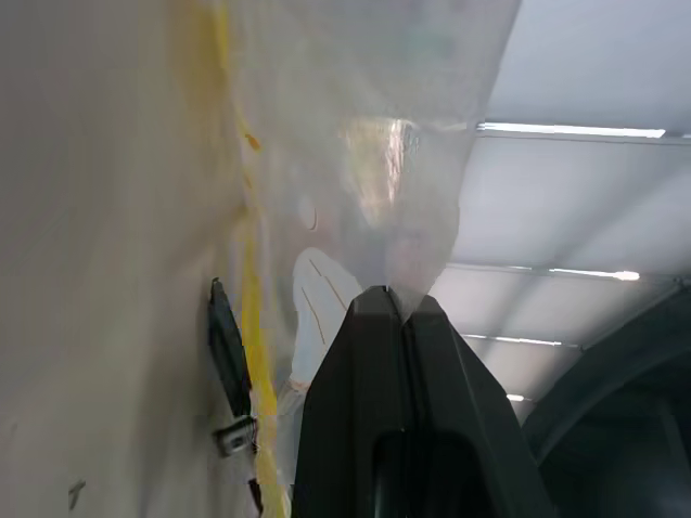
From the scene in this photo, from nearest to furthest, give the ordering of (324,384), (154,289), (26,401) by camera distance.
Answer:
1. (324,384)
2. (26,401)
3. (154,289)

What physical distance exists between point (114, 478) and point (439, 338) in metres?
0.126

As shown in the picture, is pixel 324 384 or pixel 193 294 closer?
pixel 324 384

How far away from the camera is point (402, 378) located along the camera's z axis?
6.9 cm

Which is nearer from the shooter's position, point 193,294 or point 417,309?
point 417,309

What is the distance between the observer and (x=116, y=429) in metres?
0.136

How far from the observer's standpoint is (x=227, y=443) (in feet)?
0.704

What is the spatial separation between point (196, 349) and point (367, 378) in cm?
14.8

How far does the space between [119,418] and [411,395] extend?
11.5 centimetres

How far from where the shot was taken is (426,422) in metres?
0.062

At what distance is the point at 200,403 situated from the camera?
200 millimetres

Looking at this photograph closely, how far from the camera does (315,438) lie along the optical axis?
0.202 feet

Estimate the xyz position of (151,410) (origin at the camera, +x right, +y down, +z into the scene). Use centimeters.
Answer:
(-7.2, 5.7, 15.7)

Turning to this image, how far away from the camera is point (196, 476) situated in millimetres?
198

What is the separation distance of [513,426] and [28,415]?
0.359ft

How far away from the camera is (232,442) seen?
0.214m

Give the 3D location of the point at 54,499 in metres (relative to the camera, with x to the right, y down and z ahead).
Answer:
(-0.077, 0.064, 0.112)

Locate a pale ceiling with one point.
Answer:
(585, 194)
